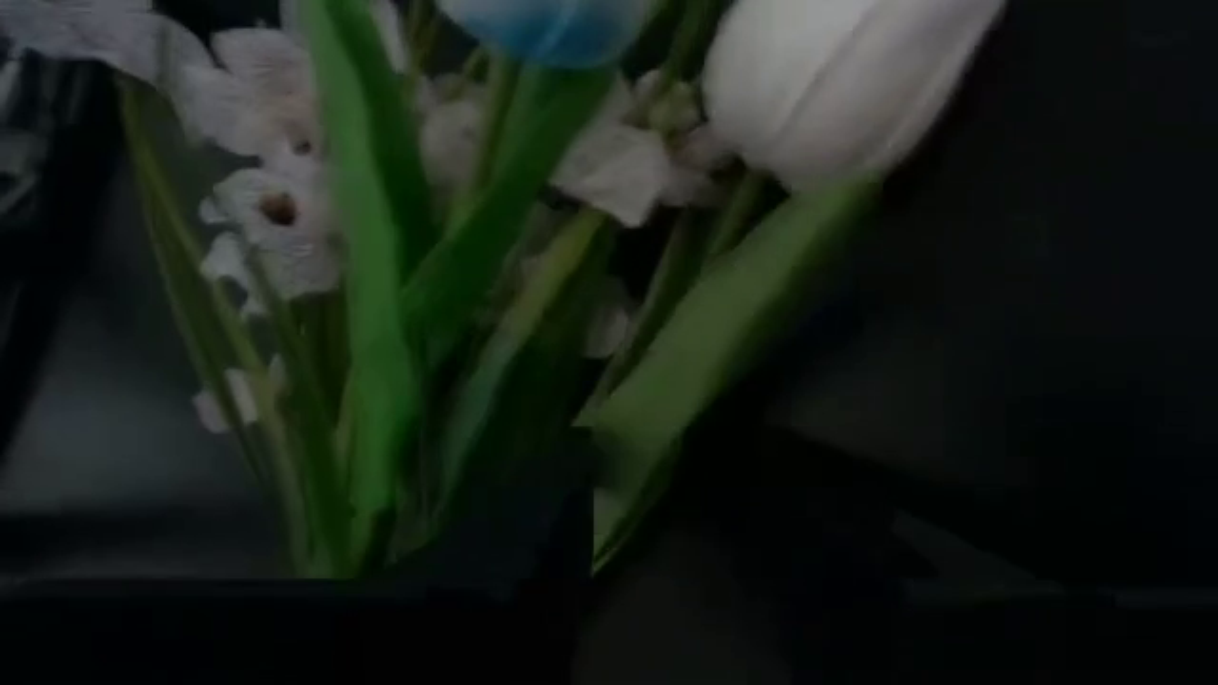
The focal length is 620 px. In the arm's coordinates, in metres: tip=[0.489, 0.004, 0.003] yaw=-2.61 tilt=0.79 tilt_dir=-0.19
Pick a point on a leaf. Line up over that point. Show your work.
Leaf: at (743, 303)
Spot straight below the gripper: (673, 449)
Offset right in the image ~ 0.022 m
Offset up in the image ~ 0.021 m
Image right, in the arm's axes = (cos(yaw), sin(yaw)) = (cos(-2.61), sin(-2.61)) = (-0.862, -0.507)
Image up, in the arm's axes = (-sin(yaw), cos(yaw)) = (0.507, -0.862)
Move = offset right * image right + offset up * image up = 0.022 * (-0.862, -0.507) + 0.021 * (0.507, -0.862) = (-0.008, -0.029) m
Goal = tip + move = (0.489, 0.004) + (-0.008, -0.029) = (0.481, -0.025) m
Length of the move = sqrt((-0.008)**2 + (-0.029)**2) = 0.030 m
Lined up before the move (within 0.02 m)? 0.030 >= 0.02, so no
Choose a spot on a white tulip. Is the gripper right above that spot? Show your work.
White tulip: at (834, 73)
Spot straight below the gripper: (673, 449)
Offset right in the image ~ 0.037 m
Offset up in the image ~ 0.048 m
Image right, in the arm's axes = (cos(yaw), sin(yaw)) = (cos(-2.61), sin(-2.61)) = (-0.862, -0.507)
Image up, in the arm's axes = (-sin(yaw), cos(yaw)) = (0.507, -0.862)
Move = offset right * image right + offset up * image up = 0.037 * (-0.862, -0.507) + 0.048 * (0.507, -0.862) = (-0.008, -0.060) m
Goal = tip + move = (0.489, 0.004) + (-0.008, -0.060) = (0.481, -0.056) m
Length of the move = sqrt((-0.008)**2 + (-0.060)**2) = 0.061 m
Lined up (within 0.02 m)? 0.061 >= 0.02, so no
